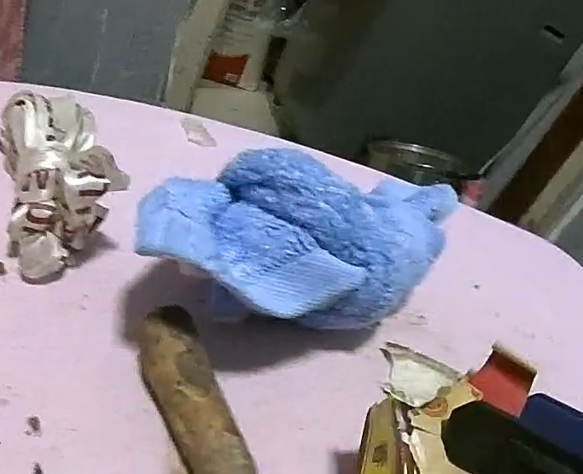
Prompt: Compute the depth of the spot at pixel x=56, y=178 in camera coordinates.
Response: 6.4 in

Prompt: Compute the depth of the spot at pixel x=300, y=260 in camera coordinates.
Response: 5.9 in

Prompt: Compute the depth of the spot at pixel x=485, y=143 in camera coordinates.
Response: 48.6 in

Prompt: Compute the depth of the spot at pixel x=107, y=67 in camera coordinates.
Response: 25.1 in

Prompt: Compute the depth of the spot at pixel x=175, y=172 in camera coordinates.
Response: 9.1 in

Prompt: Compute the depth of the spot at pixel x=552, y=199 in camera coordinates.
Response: 36.2 in

